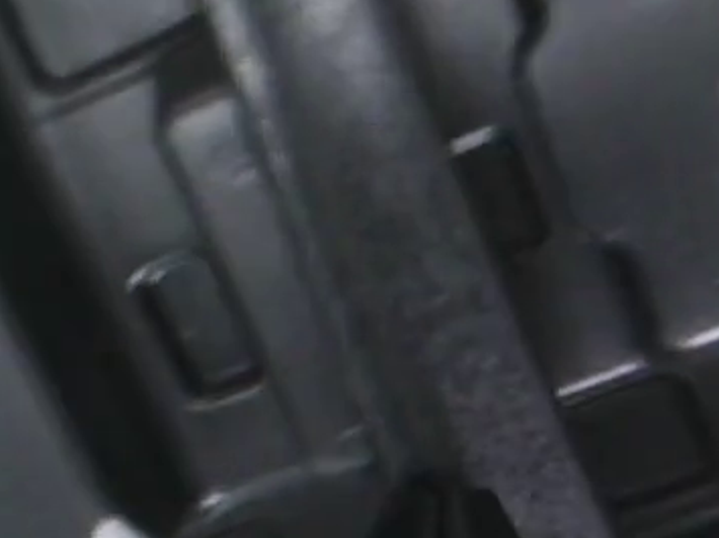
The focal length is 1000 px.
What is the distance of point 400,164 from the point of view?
11.0 centimetres

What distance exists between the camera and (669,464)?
13.3cm

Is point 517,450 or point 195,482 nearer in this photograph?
point 517,450

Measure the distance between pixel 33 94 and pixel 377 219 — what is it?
0.050 metres

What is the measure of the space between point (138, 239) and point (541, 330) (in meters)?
0.054

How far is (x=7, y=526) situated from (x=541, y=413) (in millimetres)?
72

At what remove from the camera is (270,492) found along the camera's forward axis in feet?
0.462

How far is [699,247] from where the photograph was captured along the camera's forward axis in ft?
0.392

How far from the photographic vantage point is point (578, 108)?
117 mm

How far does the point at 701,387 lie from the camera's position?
129 mm

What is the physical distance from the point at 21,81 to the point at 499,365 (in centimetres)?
7.0

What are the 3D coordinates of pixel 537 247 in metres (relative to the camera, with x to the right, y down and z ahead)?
(0.022, -0.003, 0.124)

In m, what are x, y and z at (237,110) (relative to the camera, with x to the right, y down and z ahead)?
(-0.014, -0.019, 0.122)

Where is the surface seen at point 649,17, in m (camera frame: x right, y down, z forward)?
(0.033, -0.028, 0.113)

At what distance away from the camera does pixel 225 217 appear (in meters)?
0.127

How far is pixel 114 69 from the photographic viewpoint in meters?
0.129

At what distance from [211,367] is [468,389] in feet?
0.129

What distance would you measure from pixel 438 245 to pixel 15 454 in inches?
2.42

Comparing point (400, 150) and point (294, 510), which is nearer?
point (400, 150)

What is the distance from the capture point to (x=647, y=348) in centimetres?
12.7

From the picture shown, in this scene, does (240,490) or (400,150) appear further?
(240,490)
